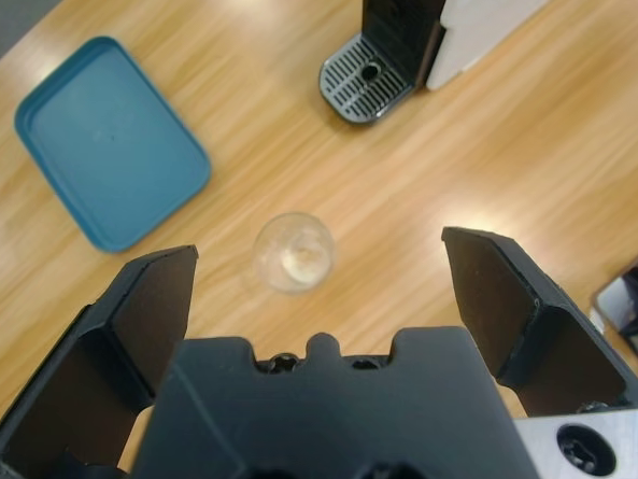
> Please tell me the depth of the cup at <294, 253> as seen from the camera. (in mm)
About 357 millimeters.
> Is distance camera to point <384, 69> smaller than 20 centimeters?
No
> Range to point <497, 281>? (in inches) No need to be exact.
It's about 4 inches away.
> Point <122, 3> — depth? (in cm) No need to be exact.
Approximately 42 centimeters.
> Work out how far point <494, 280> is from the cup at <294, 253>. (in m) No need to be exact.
It's about 0.28 meters.
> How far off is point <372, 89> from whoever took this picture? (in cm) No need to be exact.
35 centimeters from the camera.
